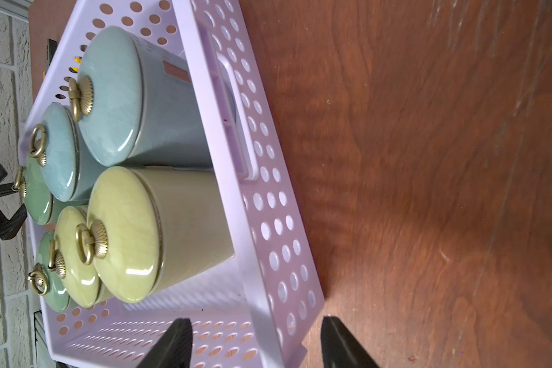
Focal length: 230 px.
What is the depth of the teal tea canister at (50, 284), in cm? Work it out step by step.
True size ≈ 6.3 cm
Endpoints: (38, 247), (59, 312)
Size in pixels = √((59 − 38)² + (312 − 247)²) = 68 px
Distance = focal length × true size / size in pixels = 230 × 6.3 / 68 = 21.3 cm
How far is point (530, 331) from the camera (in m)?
0.103
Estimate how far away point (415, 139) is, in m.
0.122
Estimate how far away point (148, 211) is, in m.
0.126
